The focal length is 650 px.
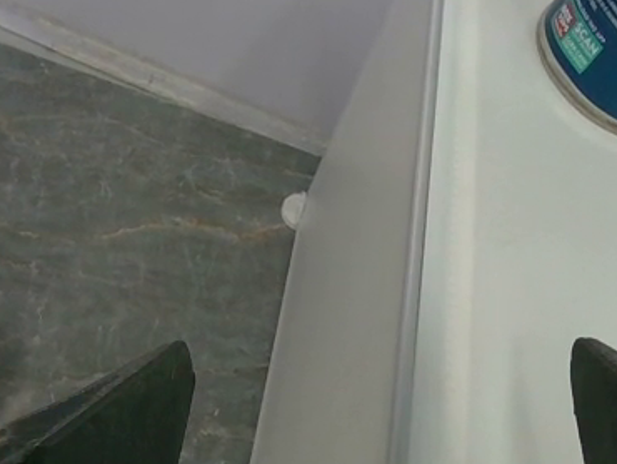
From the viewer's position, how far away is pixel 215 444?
46.1 centimetres

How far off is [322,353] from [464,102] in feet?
0.441

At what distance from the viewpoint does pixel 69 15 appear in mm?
597

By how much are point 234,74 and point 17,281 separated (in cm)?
24.6

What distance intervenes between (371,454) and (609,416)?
9.0 cm

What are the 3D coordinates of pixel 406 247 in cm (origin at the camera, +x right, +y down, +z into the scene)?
(3.3, 0.5, 21.5)

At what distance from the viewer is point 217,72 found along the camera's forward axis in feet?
1.952

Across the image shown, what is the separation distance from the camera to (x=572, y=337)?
208 mm

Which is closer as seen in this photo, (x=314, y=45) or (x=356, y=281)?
(x=356, y=281)

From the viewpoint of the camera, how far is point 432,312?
0.194 meters

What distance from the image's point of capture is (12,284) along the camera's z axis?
488 mm

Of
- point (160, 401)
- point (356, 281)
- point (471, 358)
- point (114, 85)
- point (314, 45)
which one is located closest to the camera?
point (160, 401)

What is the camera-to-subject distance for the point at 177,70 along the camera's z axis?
0.607m

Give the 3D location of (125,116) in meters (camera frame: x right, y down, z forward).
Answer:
(-0.156, -0.099, 0.593)

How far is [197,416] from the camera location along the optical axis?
469 mm

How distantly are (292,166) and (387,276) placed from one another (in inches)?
15.49

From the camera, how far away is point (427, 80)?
0.834ft

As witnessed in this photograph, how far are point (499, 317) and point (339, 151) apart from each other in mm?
258

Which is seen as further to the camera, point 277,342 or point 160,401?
point 277,342

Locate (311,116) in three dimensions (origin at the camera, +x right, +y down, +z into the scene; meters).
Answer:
(0.004, -0.105, 0.604)

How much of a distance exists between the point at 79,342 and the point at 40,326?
0.028 meters

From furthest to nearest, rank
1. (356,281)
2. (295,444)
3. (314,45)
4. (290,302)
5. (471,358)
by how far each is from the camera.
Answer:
(314,45) > (290,302) > (295,444) > (356,281) > (471,358)

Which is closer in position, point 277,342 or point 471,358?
point 471,358
